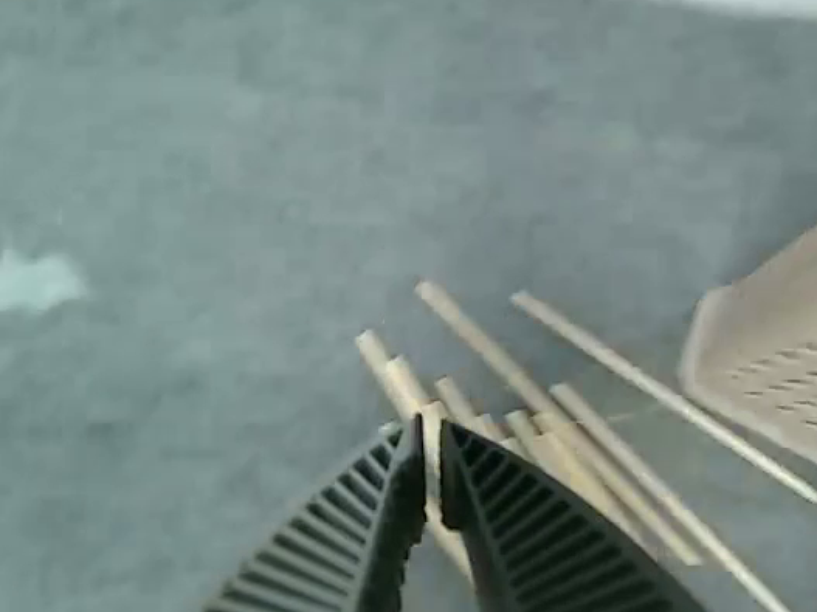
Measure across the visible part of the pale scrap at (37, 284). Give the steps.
True span ≈ 2.3 cm
Endpoints: (36, 314), (39, 256)
Span in the image = sqrt((39 - 36)^2 + (314 - 256)^2) = 58 px
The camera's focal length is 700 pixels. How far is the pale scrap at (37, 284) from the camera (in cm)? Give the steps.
Depth = focal length * true span / span in the image = 700 * 2.3 / 58 = 27.8 cm
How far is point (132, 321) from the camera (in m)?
0.289
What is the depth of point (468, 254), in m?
0.319
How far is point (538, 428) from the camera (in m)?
0.313
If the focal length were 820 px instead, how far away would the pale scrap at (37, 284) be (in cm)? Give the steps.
Depth = focal length * true span / span in the image = 820 * 2.3 / 58 = 32.5 cm
